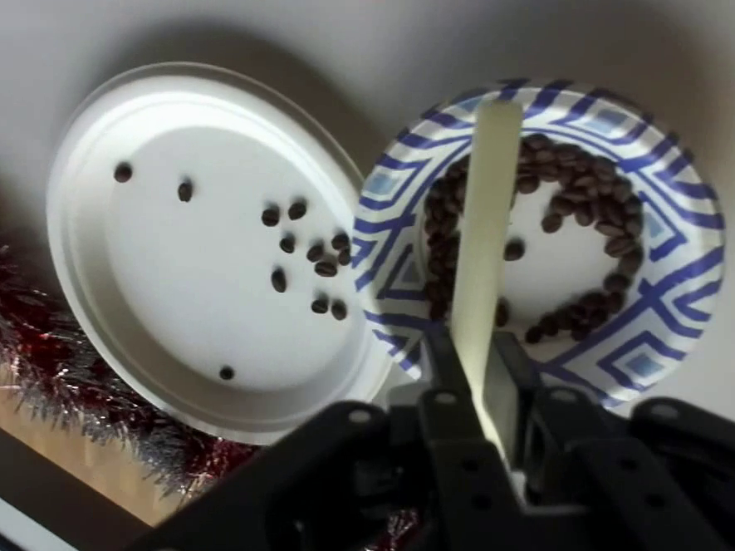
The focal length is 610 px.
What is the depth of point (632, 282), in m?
0.27
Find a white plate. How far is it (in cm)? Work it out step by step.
Position in the image: (164, 263)
Edges: (181, 63), (243, 441)
Size in pixels = sqrt((243 - 181)**2 + (441 - 63)**2) = 383 px
Physical size ~ 21.9 cm
Distance from the camera = focal length * physical size / size in pixels = 610 * 21.9 / 383 = 34.9 cm
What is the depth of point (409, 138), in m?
0.24
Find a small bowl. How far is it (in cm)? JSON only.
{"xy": [634, 350], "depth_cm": 26.1}
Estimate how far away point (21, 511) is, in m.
0.46
